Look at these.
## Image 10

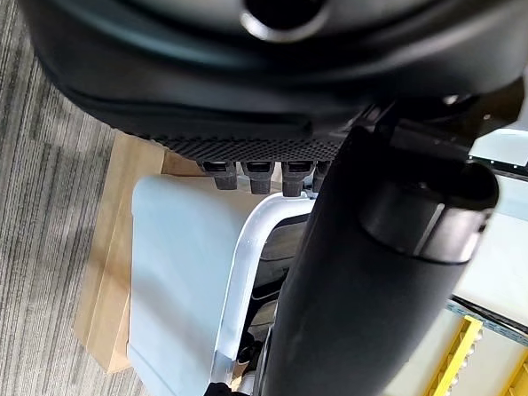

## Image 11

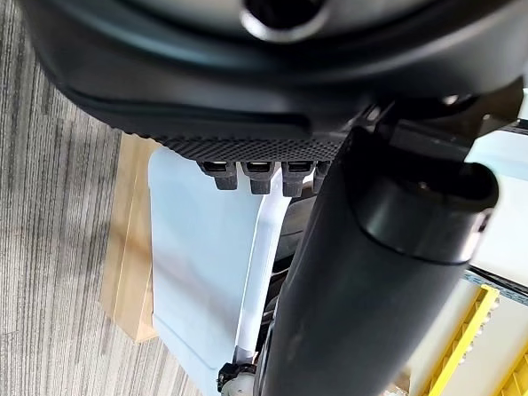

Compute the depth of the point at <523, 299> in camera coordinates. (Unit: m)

1.12

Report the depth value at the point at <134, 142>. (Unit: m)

0.58

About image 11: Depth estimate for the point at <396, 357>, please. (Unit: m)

0.07

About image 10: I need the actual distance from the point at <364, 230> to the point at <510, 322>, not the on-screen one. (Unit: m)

1.68

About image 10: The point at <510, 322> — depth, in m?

1.16

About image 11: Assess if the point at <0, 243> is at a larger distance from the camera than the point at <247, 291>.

Yes

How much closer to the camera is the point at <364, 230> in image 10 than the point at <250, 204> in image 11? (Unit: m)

0.28

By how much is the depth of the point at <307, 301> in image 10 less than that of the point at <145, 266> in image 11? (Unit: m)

0.52

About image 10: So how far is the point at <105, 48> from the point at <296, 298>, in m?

0.07

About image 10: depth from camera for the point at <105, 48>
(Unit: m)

0.05

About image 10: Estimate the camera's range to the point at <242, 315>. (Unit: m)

0.34

